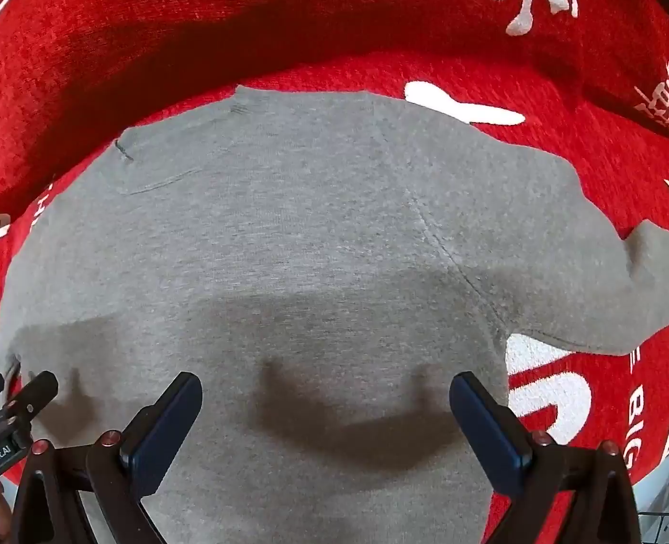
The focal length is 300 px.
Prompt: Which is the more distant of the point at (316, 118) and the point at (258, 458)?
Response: The point at (316, 118).

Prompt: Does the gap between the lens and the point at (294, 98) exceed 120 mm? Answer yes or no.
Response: Yes.

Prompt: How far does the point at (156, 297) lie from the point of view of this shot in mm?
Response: 163 mm.

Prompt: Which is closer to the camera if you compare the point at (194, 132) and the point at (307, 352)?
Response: The point at (307, 352).

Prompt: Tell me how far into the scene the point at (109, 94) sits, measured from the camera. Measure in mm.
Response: 171 mm.

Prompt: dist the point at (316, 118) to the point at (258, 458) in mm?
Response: 227 mm.

